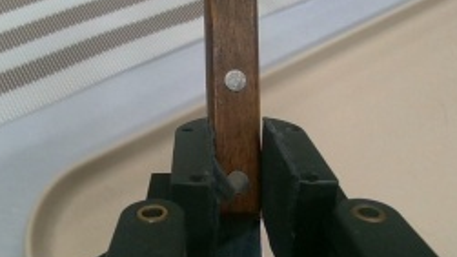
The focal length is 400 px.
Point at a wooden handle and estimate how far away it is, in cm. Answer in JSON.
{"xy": [235, 31], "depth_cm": 10.0}
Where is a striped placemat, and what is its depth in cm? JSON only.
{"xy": [24, 11], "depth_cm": 20.5}
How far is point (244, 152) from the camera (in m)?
0.10
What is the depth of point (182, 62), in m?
0.21
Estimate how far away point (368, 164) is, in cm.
20.0
